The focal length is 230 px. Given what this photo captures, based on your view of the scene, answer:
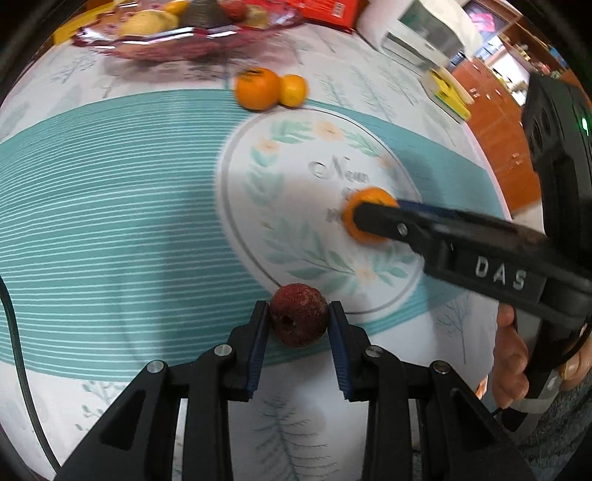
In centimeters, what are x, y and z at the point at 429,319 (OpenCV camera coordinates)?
(12.9, 6.5, 18.2)

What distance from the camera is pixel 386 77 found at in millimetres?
320

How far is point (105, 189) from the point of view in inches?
4.50

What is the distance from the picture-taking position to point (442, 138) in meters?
0.317

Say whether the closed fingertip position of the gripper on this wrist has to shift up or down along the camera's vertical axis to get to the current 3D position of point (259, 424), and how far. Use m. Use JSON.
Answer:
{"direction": "down", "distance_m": 0.074}

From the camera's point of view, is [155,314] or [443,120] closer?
[155,314]

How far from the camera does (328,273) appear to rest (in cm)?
15.7

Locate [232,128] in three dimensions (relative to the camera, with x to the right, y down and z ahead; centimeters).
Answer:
(-5.1, -10.0, 16.3)

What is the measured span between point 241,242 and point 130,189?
0.088 m

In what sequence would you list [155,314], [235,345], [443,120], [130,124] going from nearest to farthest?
1. [235,345]
2. [155,314]
3. [130,124]
4. [443,120]

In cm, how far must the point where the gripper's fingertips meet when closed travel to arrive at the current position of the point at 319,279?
3.3

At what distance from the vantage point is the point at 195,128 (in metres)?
0.151

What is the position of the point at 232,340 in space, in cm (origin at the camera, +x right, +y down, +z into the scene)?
(-2.6, 3.7, 8.8)

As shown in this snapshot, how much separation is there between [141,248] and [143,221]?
1.8 centimetres

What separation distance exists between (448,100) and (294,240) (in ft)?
1.840

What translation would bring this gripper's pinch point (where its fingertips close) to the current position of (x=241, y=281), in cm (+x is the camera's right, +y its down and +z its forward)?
(-3.2, -1.7, 0.5)

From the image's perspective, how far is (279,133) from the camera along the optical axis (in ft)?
0.583

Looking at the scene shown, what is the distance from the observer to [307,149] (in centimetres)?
18.3

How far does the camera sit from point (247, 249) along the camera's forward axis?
0.464 ft

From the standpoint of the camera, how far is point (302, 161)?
17.7cm

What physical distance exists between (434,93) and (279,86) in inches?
18.22

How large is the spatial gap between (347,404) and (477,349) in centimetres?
21.6

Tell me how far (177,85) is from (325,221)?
196 mm

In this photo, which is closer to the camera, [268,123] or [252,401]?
[252,401]

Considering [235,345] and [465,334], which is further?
[465,334]

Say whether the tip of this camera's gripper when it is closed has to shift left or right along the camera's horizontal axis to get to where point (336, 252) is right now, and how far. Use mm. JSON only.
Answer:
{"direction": "right", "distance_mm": 30}

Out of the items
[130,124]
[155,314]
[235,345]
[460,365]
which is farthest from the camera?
[460,365]
